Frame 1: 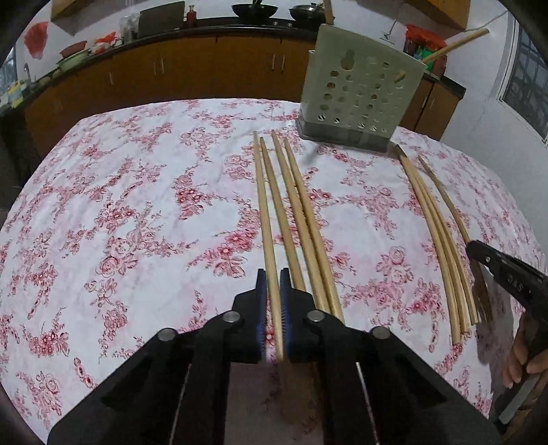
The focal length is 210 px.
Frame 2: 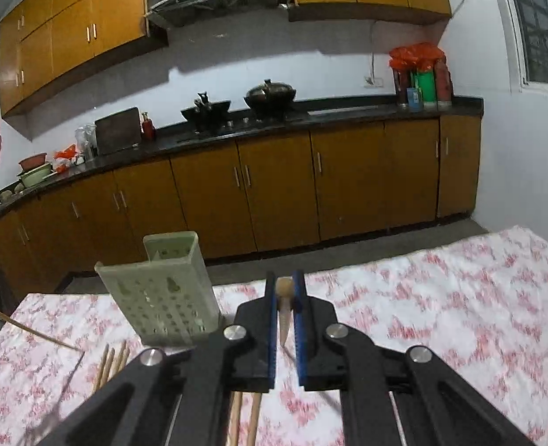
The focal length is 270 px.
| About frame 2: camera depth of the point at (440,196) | 1518 mm |
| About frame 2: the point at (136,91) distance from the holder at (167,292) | 1987 mm |
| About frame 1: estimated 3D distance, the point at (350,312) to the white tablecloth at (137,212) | 179 mm |
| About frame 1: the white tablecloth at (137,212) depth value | 150 mm |
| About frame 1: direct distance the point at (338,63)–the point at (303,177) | 130 mm |
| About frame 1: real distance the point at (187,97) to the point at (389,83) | 1379 mm |
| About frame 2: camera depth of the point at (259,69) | 1681 mm |
